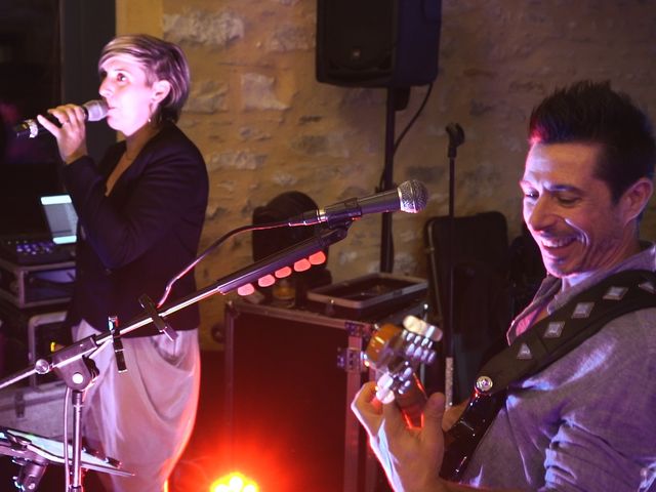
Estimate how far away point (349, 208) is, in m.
1.478
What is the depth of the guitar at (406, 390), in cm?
149.1
